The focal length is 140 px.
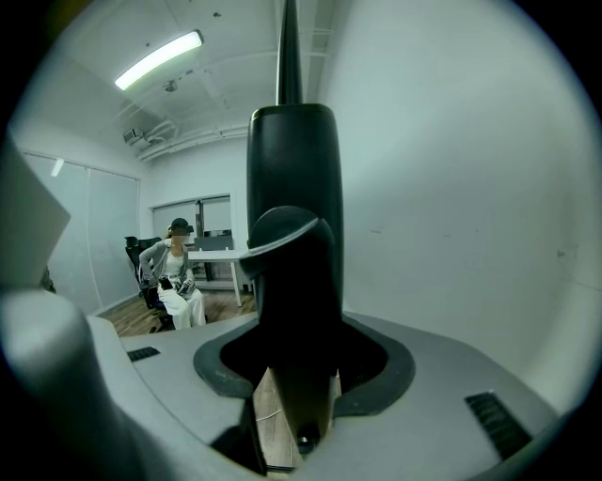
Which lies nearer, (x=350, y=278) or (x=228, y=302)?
(x=350, y=278)

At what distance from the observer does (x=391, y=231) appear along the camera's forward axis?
0.588 meters

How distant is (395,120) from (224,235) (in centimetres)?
269.9

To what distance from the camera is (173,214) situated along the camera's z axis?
242.8cm

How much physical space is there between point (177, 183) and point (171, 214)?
0.683 meters

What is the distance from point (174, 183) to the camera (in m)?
2.283

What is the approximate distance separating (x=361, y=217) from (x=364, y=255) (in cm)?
24.9

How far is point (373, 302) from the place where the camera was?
742 mm

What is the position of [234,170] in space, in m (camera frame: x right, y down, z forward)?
(-1.244, -1.292, 2.323)

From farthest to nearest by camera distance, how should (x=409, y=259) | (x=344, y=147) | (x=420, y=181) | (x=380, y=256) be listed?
(x=344, y=147) → (x=380, y=256) → (x=409, y=259) → (x=420, y=181)

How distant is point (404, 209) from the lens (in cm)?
49.0

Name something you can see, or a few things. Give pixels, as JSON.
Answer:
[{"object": "black post", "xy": [293, 187]}]

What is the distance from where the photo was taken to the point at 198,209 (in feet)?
8.091

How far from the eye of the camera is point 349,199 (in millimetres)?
1073

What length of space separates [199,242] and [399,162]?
2951 millimetres

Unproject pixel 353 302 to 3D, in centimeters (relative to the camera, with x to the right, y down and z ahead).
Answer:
(41.0, 50.4, 105.0)

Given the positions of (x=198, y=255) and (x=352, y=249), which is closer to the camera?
(x=352, y=249)

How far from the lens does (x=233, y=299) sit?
2098mm
